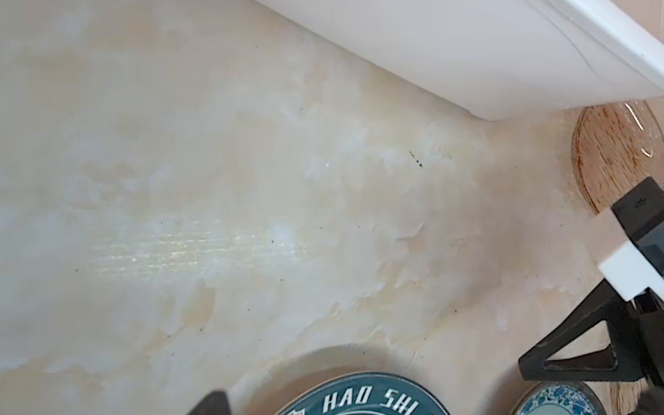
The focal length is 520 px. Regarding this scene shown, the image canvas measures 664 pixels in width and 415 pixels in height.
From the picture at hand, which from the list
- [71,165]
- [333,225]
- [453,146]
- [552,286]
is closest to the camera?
[71,165]

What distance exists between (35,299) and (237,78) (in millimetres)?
134

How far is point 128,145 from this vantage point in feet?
0.939

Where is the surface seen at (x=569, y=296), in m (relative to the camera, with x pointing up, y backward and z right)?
(-0.072, -0.431, 0.205)

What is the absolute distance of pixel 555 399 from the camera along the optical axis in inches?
16.02

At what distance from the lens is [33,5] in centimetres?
26.9

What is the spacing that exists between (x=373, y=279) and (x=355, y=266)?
1.6cm

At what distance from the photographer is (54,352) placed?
0.273m

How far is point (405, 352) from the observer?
355 millimetres

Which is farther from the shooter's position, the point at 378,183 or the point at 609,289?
the point at 378,183

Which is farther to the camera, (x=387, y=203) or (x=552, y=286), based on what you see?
(x=552, y=286)

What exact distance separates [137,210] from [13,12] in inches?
4.02

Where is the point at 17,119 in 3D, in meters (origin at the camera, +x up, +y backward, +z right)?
(0.040, -0.267, -0.138)

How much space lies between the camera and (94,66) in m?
0.280

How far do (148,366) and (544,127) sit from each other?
33.1cm

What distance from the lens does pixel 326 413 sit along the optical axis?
319 mm

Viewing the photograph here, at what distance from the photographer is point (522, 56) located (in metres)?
0.263

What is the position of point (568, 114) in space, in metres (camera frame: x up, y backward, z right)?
(0.079, -0.443, 0.219)

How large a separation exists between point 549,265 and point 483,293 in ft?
0.255

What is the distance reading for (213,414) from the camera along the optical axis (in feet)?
0.321

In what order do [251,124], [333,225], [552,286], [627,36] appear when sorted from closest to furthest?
1. [627,36]
2. [251,124]
3. [333,225]
4. [552,286]

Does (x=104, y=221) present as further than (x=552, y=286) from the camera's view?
No

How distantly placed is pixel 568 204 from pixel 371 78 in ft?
0.718
